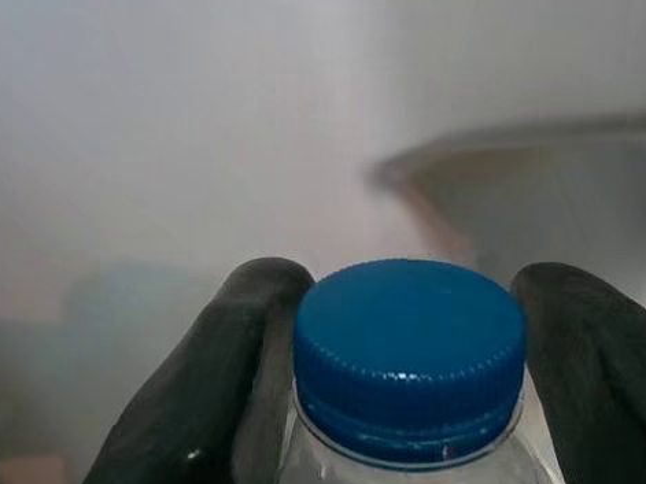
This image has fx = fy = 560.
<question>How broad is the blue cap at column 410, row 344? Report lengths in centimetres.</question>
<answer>2.9 cm.</answer>
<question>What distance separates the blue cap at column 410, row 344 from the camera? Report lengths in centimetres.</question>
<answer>6.9 cm.</answer>
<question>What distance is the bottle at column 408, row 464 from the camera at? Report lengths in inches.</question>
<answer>2.7 in.</answer>
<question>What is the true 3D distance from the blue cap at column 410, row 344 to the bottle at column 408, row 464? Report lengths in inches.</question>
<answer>0.6 in.</answer>
